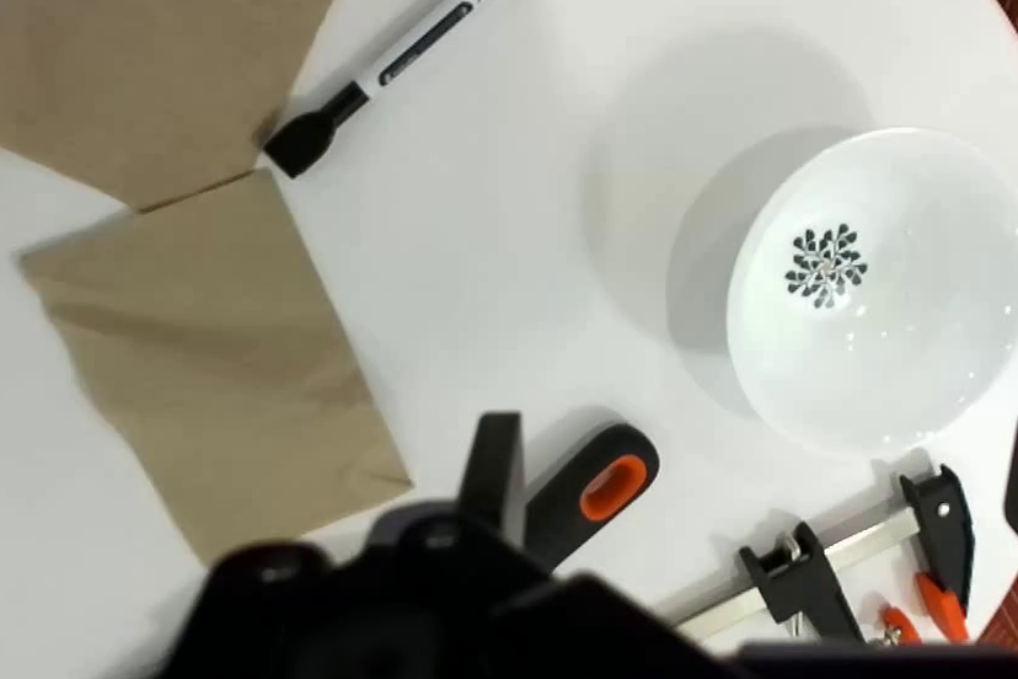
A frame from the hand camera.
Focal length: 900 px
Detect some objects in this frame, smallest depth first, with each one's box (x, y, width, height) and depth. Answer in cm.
brown paper napkin: [22, 172, 386, 390]; 38.5 cm
black orange handle tool: [524, 423, 135, 147]; 43.4 cm

